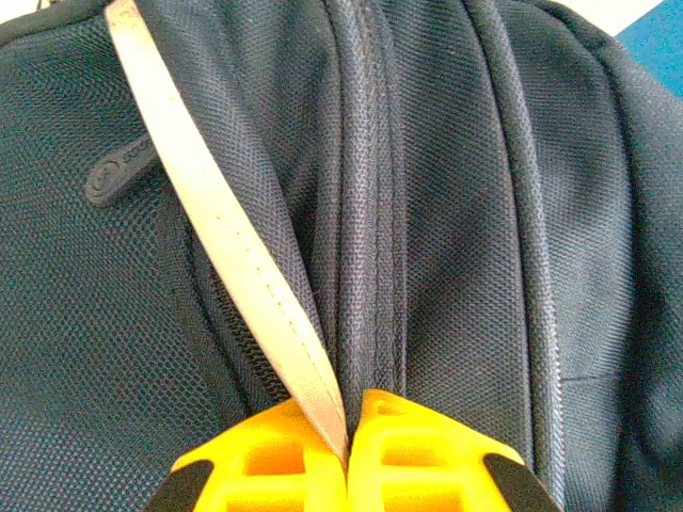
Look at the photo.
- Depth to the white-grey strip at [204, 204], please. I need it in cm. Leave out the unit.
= 7.0
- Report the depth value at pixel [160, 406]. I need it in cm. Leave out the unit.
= 10.6
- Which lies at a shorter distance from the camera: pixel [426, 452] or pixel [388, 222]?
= pixel [426, 452]
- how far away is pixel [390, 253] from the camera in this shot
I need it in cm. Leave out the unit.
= 9.9
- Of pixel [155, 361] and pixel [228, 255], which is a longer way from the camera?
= pixel [155, 361]
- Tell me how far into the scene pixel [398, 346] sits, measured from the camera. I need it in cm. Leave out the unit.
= 9.9
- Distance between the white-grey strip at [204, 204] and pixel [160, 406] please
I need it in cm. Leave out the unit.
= 6.3
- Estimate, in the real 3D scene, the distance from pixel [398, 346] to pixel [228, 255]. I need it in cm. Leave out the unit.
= 4.8
